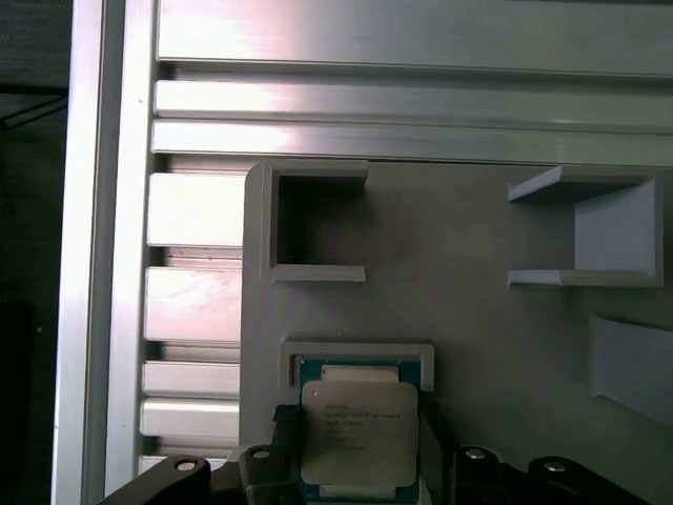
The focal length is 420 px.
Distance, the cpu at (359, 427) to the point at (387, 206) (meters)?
My estimate is 0.085 m.
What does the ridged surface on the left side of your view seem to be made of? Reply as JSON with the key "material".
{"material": "metal"}
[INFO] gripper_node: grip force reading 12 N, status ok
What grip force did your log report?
12 N
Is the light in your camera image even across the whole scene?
No, there are bright reflections toward the upper left, while the far left edge is very dark.
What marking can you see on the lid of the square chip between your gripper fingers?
It has a few faint lines of small printed text near the top of the lid.
